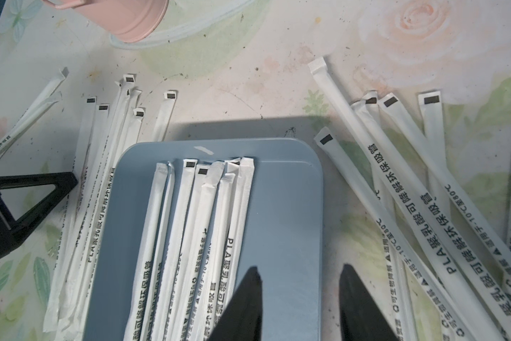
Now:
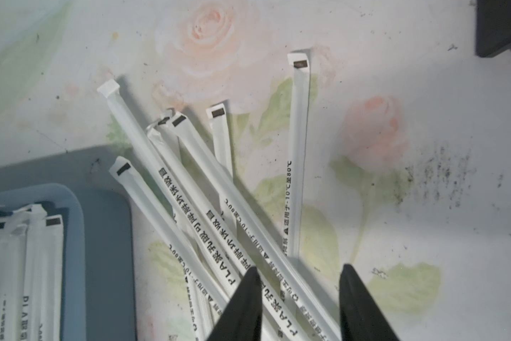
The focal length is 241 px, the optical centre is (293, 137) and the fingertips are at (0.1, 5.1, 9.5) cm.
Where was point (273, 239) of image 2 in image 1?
[499, 237]
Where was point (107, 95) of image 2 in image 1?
[312, 71]
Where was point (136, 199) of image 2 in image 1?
[344, 169]
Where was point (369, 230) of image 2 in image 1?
out of view
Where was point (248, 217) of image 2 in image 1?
[472, 208]
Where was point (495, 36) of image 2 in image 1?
out of view
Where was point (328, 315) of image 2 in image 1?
out of view
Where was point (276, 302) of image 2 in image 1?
[509, 304]
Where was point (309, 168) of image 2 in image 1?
out of view
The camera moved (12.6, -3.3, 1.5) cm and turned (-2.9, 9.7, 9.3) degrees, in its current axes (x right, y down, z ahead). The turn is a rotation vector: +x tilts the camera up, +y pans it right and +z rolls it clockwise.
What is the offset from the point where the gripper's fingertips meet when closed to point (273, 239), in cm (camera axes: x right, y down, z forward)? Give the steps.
Same point in image 1: (499, 237)
Lens distortion: small
With the camera's turn undone = (499, 237) rotated by (2.9, -9.7, -9.3) degrees = (445, 185)
Shift in x = 445 - 273 = 172 px
Pixels from centre = 445 - 293 = 152 px
Depth = (focal length * move right - pixels from centre * move ahead) / shift = (241 * 12.6 - 152 * 1.5) / 172 = (3036.6 - 228) / 172 = 2808.6 / 172 = 16.3 cm
Right of the camera ≈ -1.3 cm
Down from the camera ≈ 6.4 cm
Offset = (right, down, depth) - fingertips = (-1.3, 6.4, 16.3) - (0.1, 5.1, 9.5) = (-1.4, 1.3, 6.8) cm
If I closed now, would that point be between the fingertips? no
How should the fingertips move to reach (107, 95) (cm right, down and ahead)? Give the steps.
Same point in image 1: (312, 71)
Lens distortion: small
With the camera's turn undone = (312, 71) rotated by (2.9, -9.7, -9.3) degrees = (259, 58)
Shift in x = 259 - 107 = 152 px
Pixels from centre = 259 - 293 = -34 px
Depth = (focal length * move right - pixels from centre * move ahead) / shift = (241 * 12.6 - (-34) * 1.5) / 152 = (3036.6 - (-51)) / 152 = 3087.6 / 152 = 20.3 cm
Right of the camera ≈ -15.7 cm
Down from the camera ≈ -3.3 cm
Offset = (right, down, depth) - fingertips = (-15.7, -3.3, 20.3) - (0.1, 5.1, 9.5) = (-15.8, -8.4, 10.8) cm
If I closed now, would that point be between the fingertips? no
